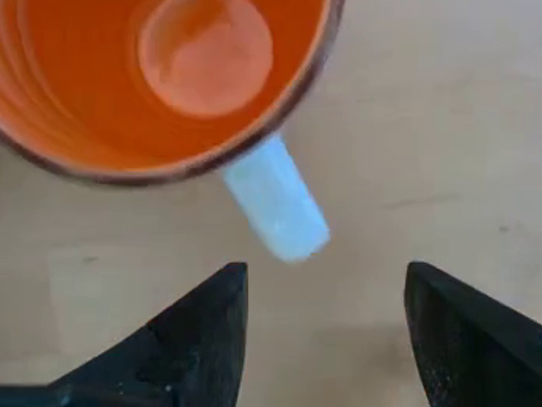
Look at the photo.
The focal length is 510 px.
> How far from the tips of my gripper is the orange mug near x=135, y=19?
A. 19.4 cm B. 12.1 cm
B
